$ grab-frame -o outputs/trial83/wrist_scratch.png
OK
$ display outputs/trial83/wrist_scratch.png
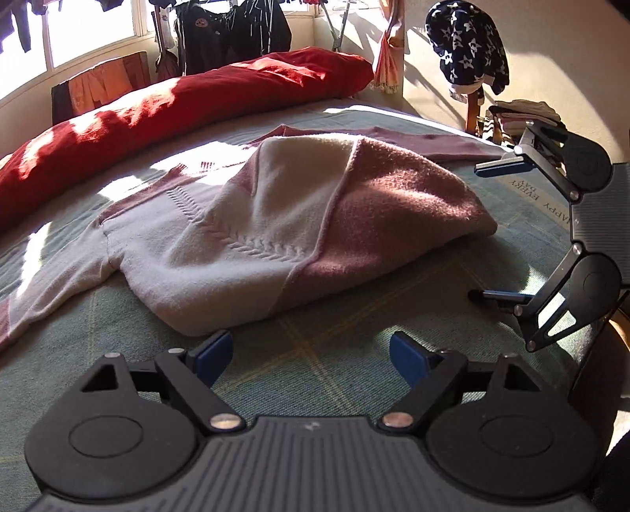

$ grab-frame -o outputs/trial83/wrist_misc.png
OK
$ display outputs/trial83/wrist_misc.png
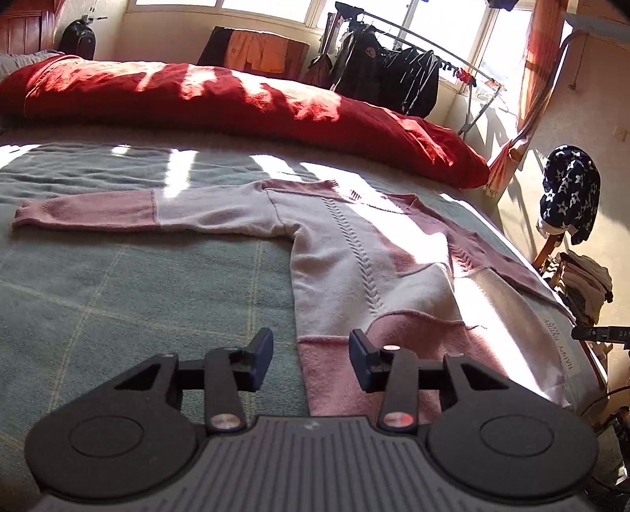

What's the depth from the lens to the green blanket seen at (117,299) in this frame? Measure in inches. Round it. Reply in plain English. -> About 9 inches from the camera.
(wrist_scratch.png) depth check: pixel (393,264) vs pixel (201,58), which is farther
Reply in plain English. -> The farther one is pixel (201,58).
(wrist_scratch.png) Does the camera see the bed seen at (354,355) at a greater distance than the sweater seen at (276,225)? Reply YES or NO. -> NO.
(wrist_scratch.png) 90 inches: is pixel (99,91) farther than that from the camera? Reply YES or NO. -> NO.
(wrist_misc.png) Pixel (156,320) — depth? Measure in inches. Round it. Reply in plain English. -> About 9 inches from the camera.
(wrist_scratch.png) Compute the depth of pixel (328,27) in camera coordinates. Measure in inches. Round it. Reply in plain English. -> 77 inches from the camera.
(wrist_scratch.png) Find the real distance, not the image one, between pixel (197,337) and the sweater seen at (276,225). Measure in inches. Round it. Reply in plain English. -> roughly 4 inches
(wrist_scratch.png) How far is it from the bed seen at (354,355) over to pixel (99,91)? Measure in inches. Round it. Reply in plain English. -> That's roughly 74 inches.
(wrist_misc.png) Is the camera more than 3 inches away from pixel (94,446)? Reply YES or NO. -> NO.
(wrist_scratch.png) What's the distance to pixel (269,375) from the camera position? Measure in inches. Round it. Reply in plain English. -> Depth: 7 inches.
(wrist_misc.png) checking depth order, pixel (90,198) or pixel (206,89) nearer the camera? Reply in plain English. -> I'd say pixel (90,198).
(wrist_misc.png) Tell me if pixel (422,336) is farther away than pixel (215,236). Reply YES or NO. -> NO.
